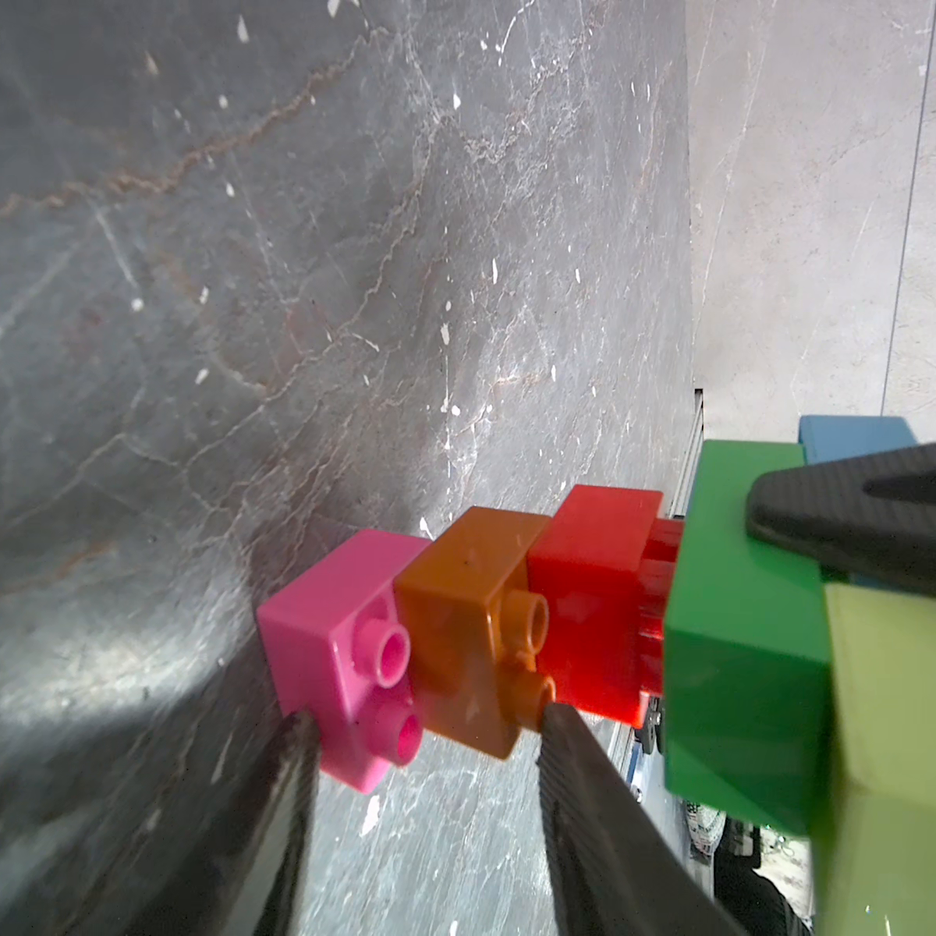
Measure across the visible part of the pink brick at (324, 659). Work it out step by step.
True size ≈ 2.3 cm
Edge pixels: (267, 657), (407, 662)
Size in the image = √((407 − 267)² + (662 − 657)²) = 140 px
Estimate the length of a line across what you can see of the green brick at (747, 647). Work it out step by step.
True size ≈ 6.1 cm
Edge pixels: (746, 820), (749, 443)
Size in the image = √((749 − 746)² + (820 − 443)²) = 377 px
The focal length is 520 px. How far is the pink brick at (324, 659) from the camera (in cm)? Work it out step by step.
Distance = focal length × true size / size in the image = 520 × 2.3 / 140 = 8.5 cm
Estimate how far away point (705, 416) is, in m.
0.672
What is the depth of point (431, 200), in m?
0.124
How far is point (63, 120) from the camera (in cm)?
6.0
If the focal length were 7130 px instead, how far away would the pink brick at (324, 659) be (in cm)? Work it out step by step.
Distance = focal length × true size / size in the image = 7130 × 2.3 / 140 = 117.1 cm
